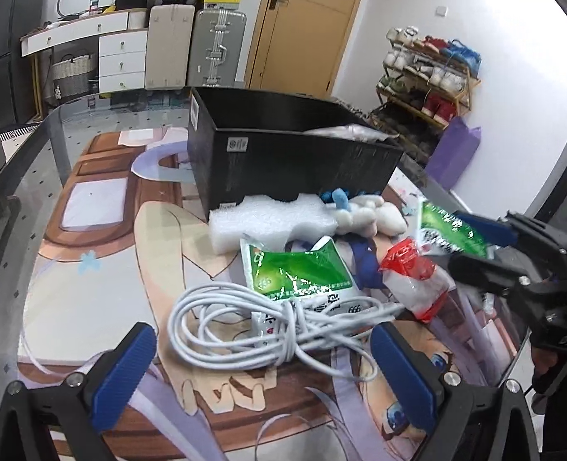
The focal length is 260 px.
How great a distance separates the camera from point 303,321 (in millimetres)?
122

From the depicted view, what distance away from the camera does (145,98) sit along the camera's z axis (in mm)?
1480

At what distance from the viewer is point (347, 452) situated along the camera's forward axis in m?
0.093

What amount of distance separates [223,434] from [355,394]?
76mm

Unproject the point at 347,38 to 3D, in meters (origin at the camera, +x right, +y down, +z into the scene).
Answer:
(0.685, -1.967, 2.017)

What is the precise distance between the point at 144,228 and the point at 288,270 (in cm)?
10.8

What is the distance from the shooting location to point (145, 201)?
18.6 centimetres

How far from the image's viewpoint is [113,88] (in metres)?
1.308

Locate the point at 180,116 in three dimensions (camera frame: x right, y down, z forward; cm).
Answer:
(-62.9, -73.0, 140.4)

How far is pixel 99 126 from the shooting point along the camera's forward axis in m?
1.166

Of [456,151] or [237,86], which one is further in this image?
[237,86]

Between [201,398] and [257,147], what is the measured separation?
148mm

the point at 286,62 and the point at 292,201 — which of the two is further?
the point at 286,62

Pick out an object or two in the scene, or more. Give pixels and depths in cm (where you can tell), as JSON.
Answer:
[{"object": "red-and-white plastic bag", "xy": [418, 279], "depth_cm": 17.5}, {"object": "coiled white cable", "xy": [266, 322]}, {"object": "black cardboard box", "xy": [286, 168], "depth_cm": 18.0}, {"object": "anime-print table mat", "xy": [98, 306], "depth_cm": 11.5}]

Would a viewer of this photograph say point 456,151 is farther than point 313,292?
Yes

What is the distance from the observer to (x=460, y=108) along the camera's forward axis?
114.7 centimetres

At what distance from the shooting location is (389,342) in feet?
0.298

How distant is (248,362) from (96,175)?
0.218 meters
